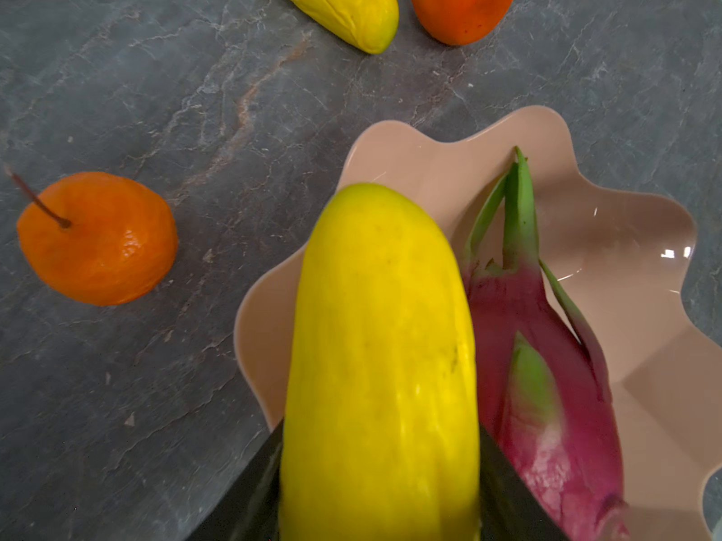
the shallow glossy peach-pink scalloped bowl at (548, 118) depth:
159 millimetres
the point at (76, 98) depth:
195 millimetres
